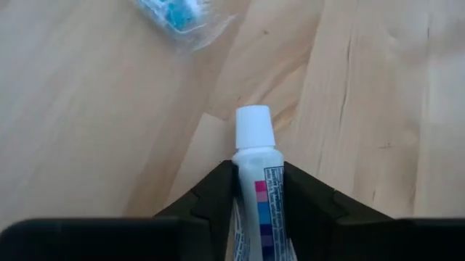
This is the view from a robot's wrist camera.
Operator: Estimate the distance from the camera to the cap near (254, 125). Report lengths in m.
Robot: It's 0.098 m away.
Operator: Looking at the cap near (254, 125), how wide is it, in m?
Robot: Around 0.016 m, I'd say.
